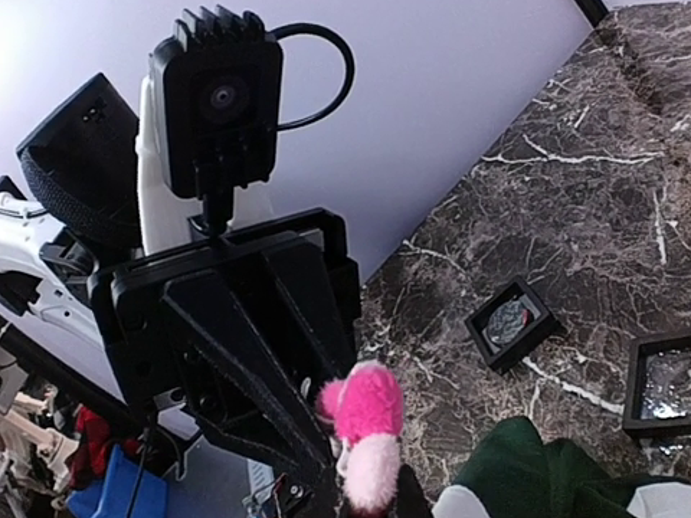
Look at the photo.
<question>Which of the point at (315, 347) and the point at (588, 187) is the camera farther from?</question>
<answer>point at (588, 187)</answer>
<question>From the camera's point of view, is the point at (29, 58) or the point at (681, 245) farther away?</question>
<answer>point at (29, 58)</answer>
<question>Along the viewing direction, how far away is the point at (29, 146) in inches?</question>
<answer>7.3</answer>
